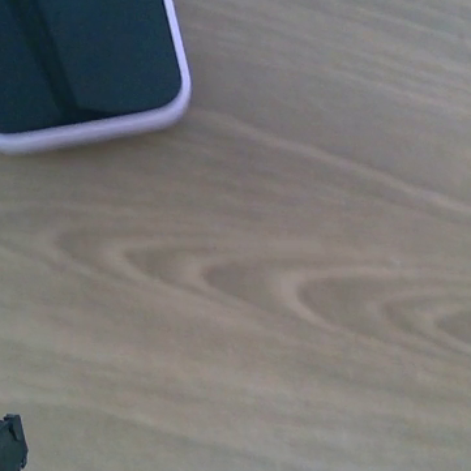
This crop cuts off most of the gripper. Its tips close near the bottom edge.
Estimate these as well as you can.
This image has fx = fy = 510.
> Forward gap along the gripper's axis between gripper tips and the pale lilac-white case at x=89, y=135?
10.3 cm
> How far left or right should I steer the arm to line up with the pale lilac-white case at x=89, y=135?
5.7 cm left
